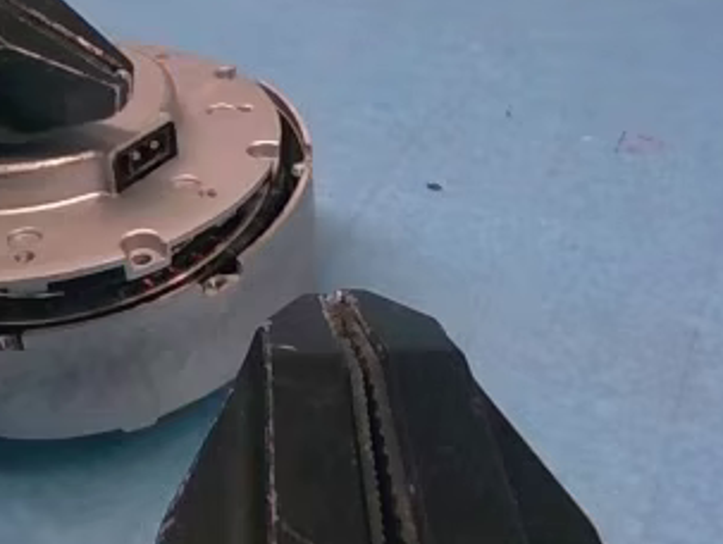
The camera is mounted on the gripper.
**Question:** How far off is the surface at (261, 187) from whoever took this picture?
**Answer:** approximately 0.167 m

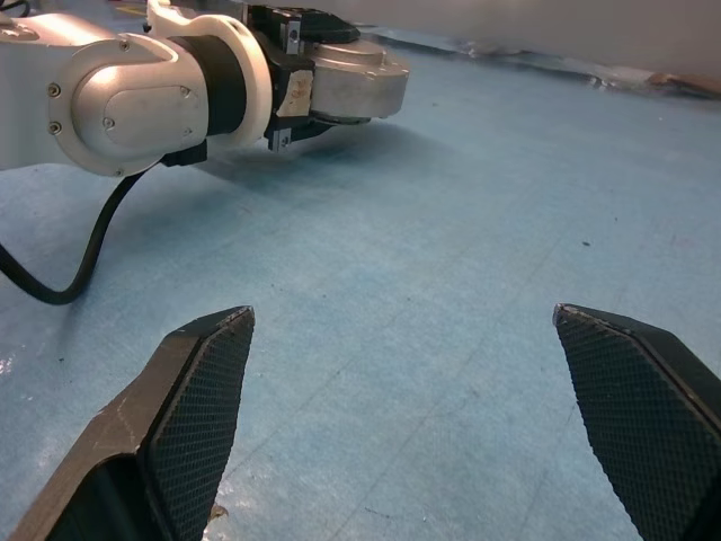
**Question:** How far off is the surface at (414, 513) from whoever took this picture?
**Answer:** approximately 0.120 m

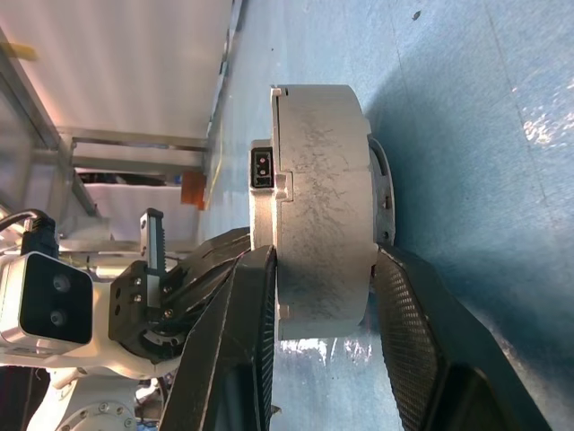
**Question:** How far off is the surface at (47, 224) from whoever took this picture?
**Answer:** approximately 0.208 m

